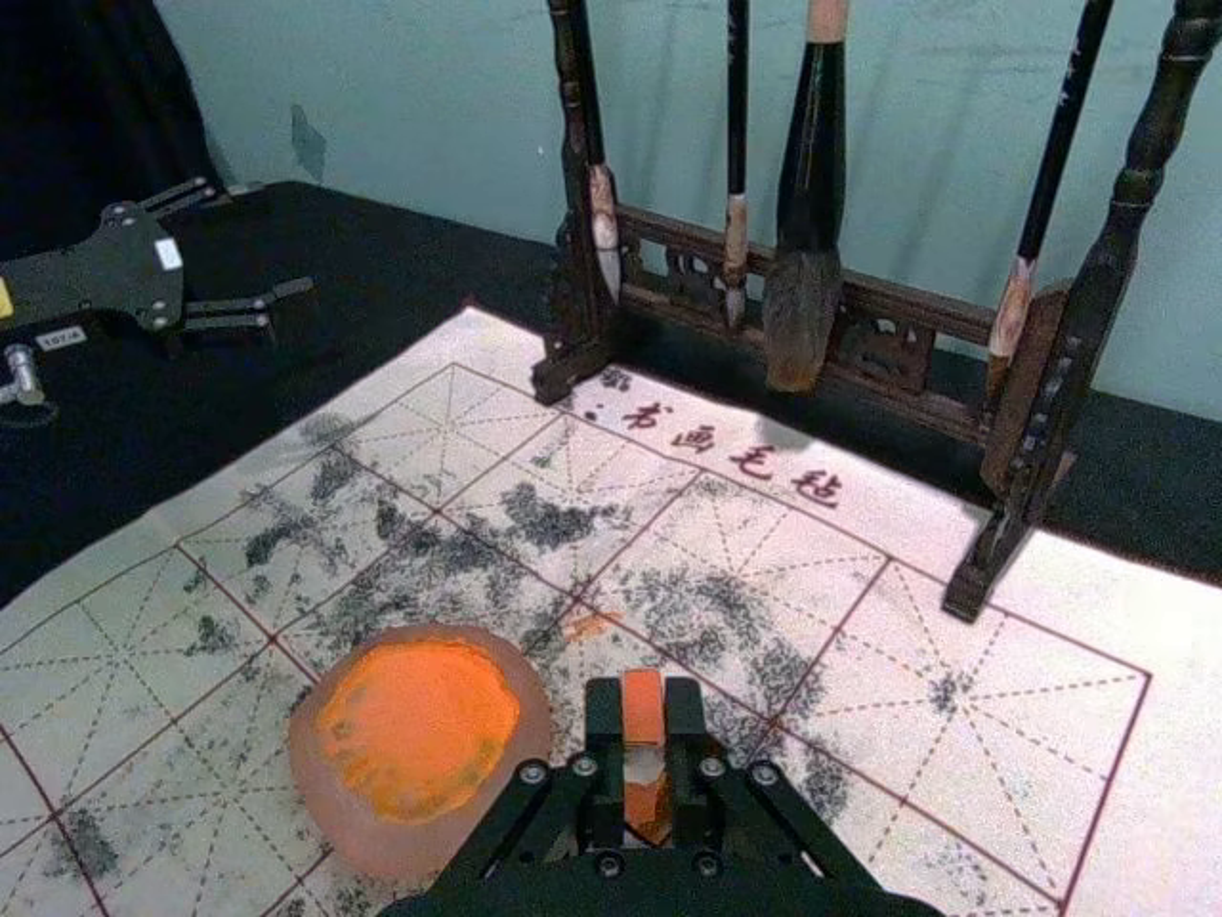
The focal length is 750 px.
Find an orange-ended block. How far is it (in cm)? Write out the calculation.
Position in the image: (642, 682)
Edges: (640, 669), (645, 743)
Apparent size = sqrt((645 - 640)^2 + (743 - 669)^2) = 74 px
True size: about 1.5 cm
Distance = focal length * true size / apparent size = 750 * 1.5 / 74 = 15.2 cm
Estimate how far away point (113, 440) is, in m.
0.472
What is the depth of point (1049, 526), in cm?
33.1
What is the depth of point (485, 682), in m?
0.290
